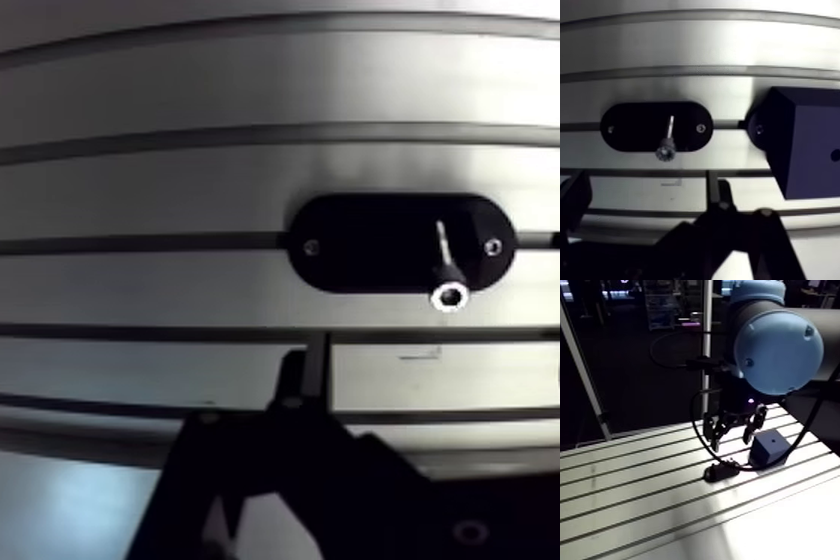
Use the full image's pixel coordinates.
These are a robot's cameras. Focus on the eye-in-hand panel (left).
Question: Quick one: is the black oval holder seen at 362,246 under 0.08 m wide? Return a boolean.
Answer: True

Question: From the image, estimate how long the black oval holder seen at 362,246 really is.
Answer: 0.104 m.

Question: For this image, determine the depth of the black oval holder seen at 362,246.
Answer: 0.249 m.

